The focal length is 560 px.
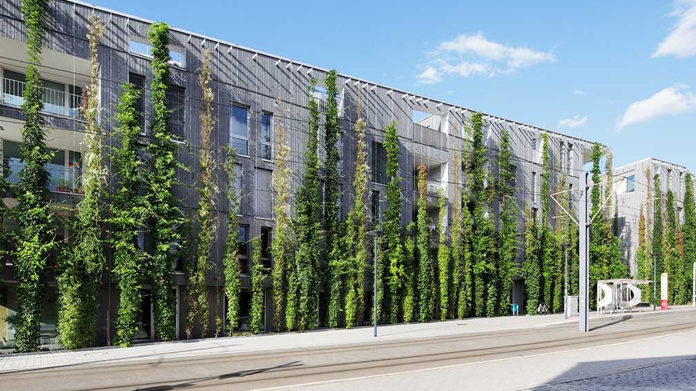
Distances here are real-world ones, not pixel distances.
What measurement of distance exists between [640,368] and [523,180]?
30.9m

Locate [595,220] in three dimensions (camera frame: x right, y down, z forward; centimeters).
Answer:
(2140, 211, 4910)

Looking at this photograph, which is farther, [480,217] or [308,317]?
[480,217]

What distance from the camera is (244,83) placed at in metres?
28.9

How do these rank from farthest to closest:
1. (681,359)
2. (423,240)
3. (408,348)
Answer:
1. (423,240)
2. (408,348)
3. (681,359)

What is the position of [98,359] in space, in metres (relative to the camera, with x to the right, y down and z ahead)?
(-8.16, 5.36, 18.54)

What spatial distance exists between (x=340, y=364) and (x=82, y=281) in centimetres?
1146

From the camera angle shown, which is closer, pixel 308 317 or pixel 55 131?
pixel 55 131

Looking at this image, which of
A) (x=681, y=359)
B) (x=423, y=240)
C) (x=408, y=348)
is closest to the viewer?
(x=681, y=359)

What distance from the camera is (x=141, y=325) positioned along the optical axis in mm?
24628

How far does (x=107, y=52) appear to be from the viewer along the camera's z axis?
954 inches

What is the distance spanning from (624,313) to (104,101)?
126 feet

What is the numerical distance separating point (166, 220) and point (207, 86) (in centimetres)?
730

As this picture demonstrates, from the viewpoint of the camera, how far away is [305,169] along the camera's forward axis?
30.3 meters

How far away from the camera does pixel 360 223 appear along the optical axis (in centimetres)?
3214

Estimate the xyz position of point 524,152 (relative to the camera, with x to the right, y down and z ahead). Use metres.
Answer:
(14.17, -3.48, 45.40)

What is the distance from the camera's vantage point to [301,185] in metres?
30.4

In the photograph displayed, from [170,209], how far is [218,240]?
3.66 meters

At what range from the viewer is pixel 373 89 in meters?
34.8

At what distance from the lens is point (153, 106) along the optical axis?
2517 centimetres

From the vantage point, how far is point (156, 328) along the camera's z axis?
24168 mm

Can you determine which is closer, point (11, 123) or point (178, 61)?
point (11, 123)

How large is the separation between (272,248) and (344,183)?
6620mm
